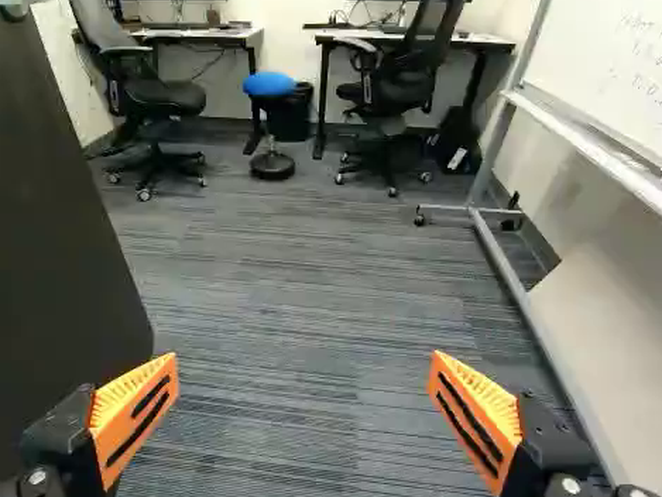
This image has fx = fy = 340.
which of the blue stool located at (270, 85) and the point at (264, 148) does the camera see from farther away It would be the point at (264, 148).
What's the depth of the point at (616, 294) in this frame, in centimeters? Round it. That's 109 centimeters.
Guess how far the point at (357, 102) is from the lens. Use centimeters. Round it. Roughly 219 centimeters from the viewpoint.
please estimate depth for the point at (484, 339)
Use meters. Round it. 1.32 meters.
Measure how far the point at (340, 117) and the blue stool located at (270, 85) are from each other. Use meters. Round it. roughly 1.19 meters
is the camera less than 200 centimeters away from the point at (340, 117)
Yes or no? No
